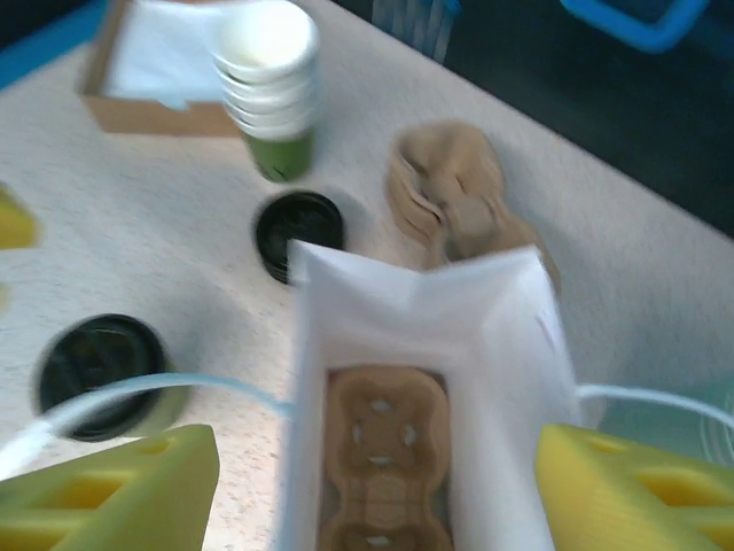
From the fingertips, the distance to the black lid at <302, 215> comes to 38.4cm.
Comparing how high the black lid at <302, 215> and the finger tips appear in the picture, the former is higher.
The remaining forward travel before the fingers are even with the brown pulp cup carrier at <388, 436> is 23.1cm.
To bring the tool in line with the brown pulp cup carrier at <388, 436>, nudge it right.
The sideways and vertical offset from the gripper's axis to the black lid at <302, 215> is 7.1cm to the left and 7.1cm down.
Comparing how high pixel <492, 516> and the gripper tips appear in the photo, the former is lower.
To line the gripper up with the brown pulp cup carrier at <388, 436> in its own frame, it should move 1.5cm to the right and 23.2cm down.
